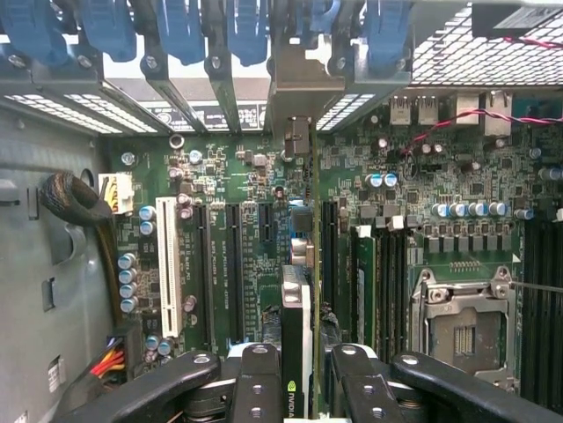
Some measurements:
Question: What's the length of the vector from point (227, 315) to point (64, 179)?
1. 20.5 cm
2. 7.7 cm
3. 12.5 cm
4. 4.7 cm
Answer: 3.

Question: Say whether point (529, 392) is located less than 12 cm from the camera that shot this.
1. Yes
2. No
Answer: 2.

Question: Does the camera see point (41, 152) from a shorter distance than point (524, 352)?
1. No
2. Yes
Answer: 2.

